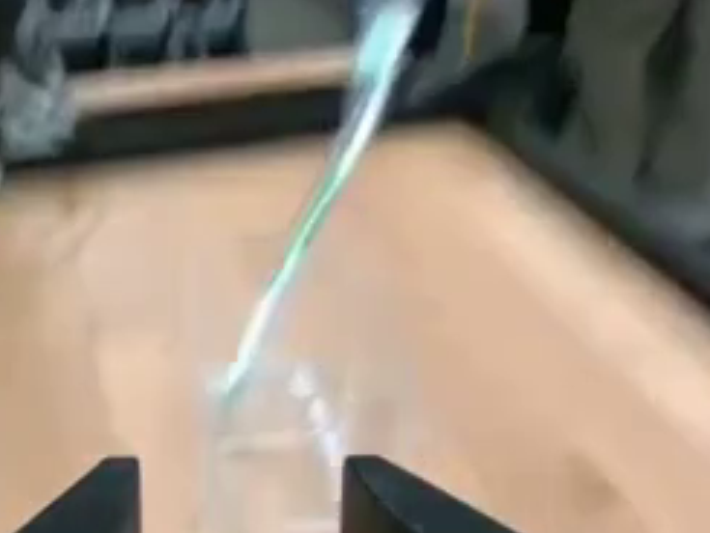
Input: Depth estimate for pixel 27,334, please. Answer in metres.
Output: 0.461m
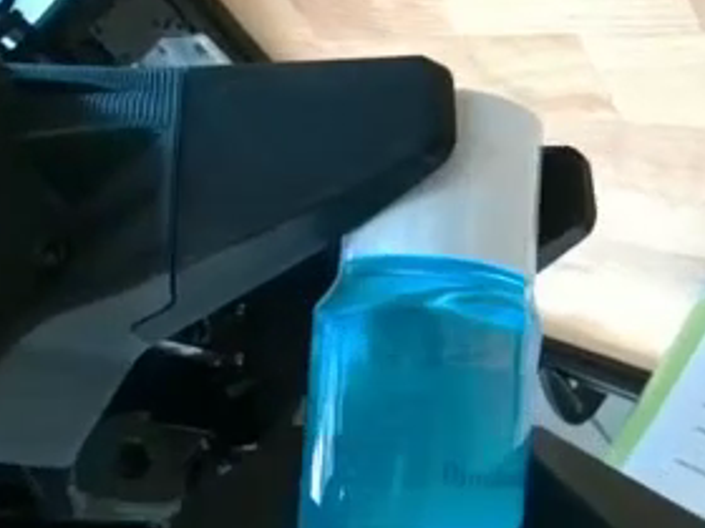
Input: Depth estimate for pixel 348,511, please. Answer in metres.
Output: 0.082m
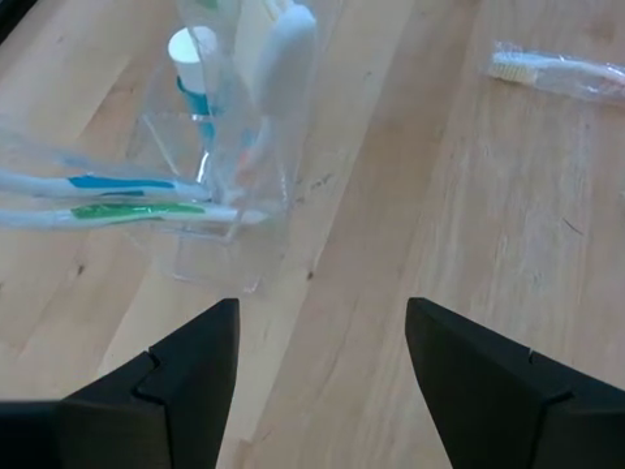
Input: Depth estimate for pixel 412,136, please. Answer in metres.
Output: 0.278m
